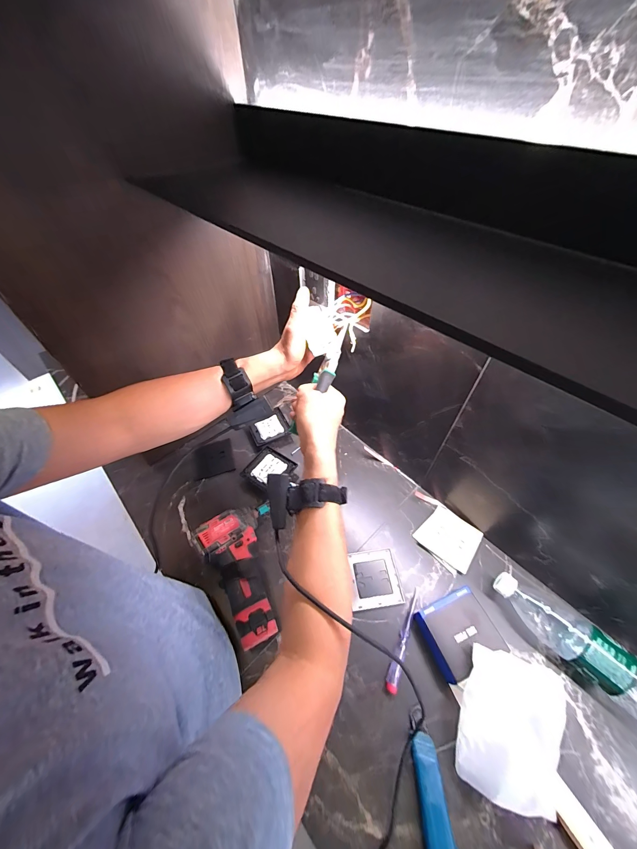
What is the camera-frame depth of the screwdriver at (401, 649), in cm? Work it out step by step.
Edge pixels: (414, 590), (389, 694)
Physical size parallel to the image plane ≈ 16.1 cm
Size in the image = √((414 − 389)² + (694 − 590)²) = 107 px
Focal length ≈ 300 px
Depth = focal length × physical size ÷ size in the image = 300 × 16.1 ÷ 107 = 45.1 cm
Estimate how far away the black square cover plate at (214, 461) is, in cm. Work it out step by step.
Edge pixels: (193, 464), (233, 454)
Physical size parallel to the image plane ≈ 9.0 cm
Size in the image = √((233 − 193)² + (464 − 454)²) = 41 px
Depth = focal length × physical size ÷ size in the image = 300 × 9.0 ÷ 41 = 65.9 cm
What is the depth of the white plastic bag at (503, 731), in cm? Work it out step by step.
Edge pixels: (518, 657), (503, 809)
Physical size parallel to the image plane ≈ 19.1 cm
Size in the image = √((518 − 503)² + (809 − 657)²) = 153 px
Depth = focal length × physical size ÷ size in the image = 300 × 19.1 ÷ 153 = 37.5 cm
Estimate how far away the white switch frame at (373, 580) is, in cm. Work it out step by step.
Edge pixels: (372, 551), (379, 609)
Physical size parallel to the image plane ≈ 9.7 cm
Size in the image = √((379 − 372)² + (609 − 551)²) = 58 px
Depth = focal length × physical size ÷ size in the image = 300 × 9.7 ÷ 58 = 50.2 cm
